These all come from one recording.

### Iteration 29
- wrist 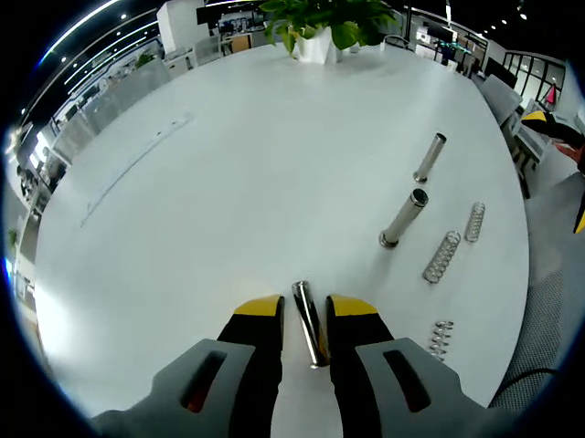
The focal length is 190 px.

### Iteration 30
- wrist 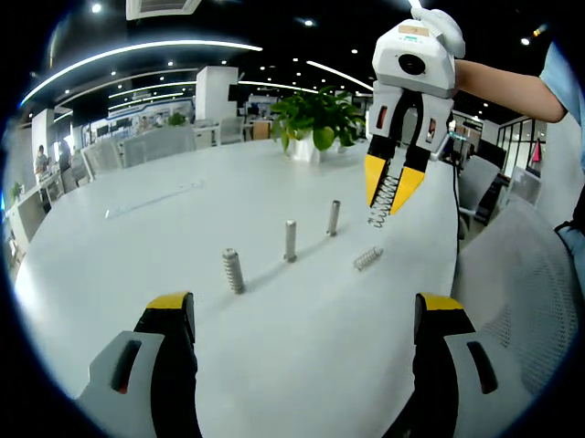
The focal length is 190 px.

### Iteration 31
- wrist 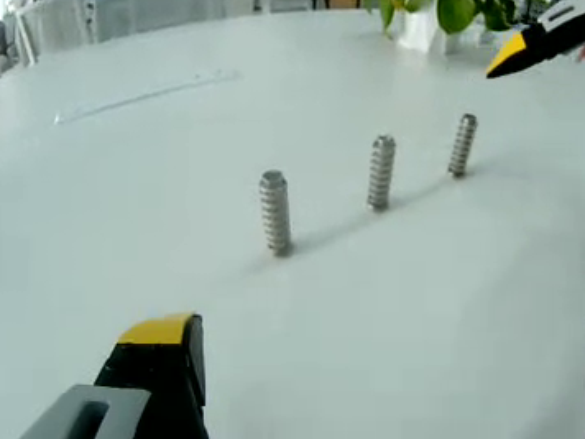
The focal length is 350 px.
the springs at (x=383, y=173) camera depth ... 22.8 centimeters
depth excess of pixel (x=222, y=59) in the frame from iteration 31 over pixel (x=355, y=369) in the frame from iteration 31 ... 41.0 centimeters
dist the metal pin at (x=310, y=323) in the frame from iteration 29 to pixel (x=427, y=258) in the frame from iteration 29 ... 10.6 centimeters
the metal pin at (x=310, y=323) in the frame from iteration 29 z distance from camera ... 10.7 centimeters
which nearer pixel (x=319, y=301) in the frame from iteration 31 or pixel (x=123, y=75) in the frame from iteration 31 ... pixel (x=319, y=301) in the frame from iteration 31
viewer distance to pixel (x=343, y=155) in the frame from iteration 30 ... 89.0 centimeters
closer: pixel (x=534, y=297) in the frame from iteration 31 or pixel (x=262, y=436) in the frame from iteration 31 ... pixel (x=262, y=436) in the frame from iteration 31
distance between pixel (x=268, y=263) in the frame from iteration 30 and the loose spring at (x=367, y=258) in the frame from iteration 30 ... 13.4 centimeters
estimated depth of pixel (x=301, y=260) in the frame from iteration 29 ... 13.8 centimeters
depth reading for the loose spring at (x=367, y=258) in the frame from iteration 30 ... 24.9 centimeters
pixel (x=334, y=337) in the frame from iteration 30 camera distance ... 15.5 centimeters
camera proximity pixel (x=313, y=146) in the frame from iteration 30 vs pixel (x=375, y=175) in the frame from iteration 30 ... pixel (x=375, y=175) in the frame from iteration 30
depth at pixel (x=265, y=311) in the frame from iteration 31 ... 19.2 centimeters
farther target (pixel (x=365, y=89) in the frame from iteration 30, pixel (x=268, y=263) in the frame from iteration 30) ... pixel (x=365, y=89) in the frame from iteration 30
